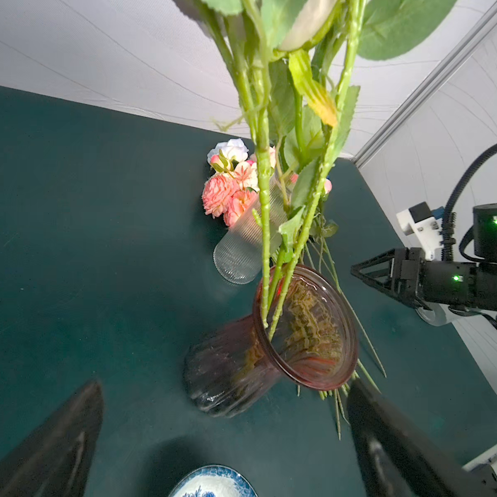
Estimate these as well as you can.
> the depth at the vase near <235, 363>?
Roughly 272 mm from the viewpoint.
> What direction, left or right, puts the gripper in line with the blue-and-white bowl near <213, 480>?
Looks like left.
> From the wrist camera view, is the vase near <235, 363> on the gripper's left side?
No
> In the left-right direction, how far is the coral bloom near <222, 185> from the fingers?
4 mm to the left or so.
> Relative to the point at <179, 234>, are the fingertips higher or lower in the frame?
In the frame, the fingertips appear lower than the point at <179, 234>.
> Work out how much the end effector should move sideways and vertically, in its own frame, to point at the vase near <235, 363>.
You'd move 11 mm to the right and 134 mm down.
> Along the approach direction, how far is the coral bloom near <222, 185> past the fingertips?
Around 407 mm forward.
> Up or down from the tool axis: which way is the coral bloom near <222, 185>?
It's down.
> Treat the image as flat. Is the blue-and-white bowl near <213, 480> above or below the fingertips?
In the image, the blue-and-white bowl near <213, 480> is below the fingertips.
